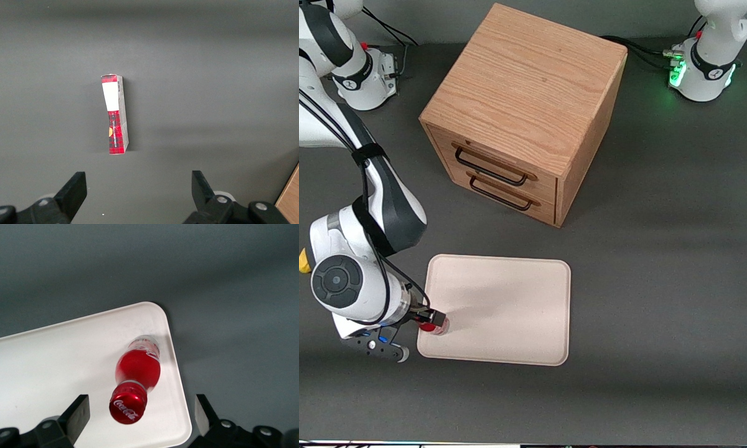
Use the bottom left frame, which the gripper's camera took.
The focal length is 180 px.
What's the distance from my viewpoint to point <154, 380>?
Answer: 19.6 centimetres.
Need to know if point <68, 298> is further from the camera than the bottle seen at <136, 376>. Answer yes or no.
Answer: Yes.
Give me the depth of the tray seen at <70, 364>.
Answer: 30.5 centimetres.
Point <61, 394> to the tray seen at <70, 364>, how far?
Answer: 5.8 centimetres.
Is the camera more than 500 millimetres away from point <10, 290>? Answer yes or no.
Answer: No.
